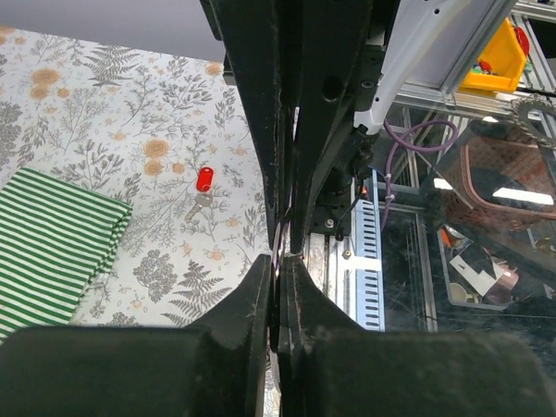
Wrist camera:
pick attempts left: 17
how far away is the surface at [238, 274] from the surface at [187, 123]
(in mm) Tell me briefly. -> Just about 297 mm.
Could you work out the distance between the surface at [395, 290] and the point near [204, 180], in mm? Tell me briefly. -> Around 336 mm.
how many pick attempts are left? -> there are 17 pick attempts left.
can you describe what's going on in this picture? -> a dark robot gripper reaches over a surface covered with a floral and fern print, where a key with a red tag and a green striped cloth are lying. off to the right there's a metal frame, some cables, a yellow bin and a basket.
What's the z-distance of the surface at [547, 119] from the camera, in mm? Answer in a sentence. -> Its depth is about 775 mm.
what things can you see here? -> gripper, key with red tag, striped cloth, floral print covering, yellow bin, basket, cables, metal frame
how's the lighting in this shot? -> bright and fairly even, with some reflections
